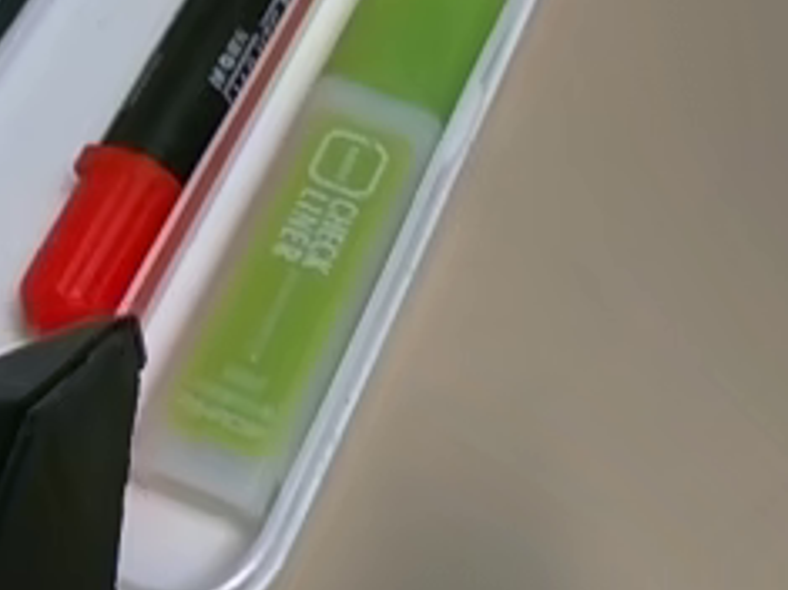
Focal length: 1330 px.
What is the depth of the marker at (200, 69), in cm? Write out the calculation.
Physical span ≈ 1.7 cm
Endpoints: (158, 45), (240, 91)
Apparent span = √((240 - 158)² + (91 - 45)²) = 94 px
Distance from the camera = focal length · physical span / apparent span = 1330 · 1.7 / 94 = 24.1 cm
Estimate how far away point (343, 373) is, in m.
0.23
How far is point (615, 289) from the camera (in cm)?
24.4
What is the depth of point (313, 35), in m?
0.26
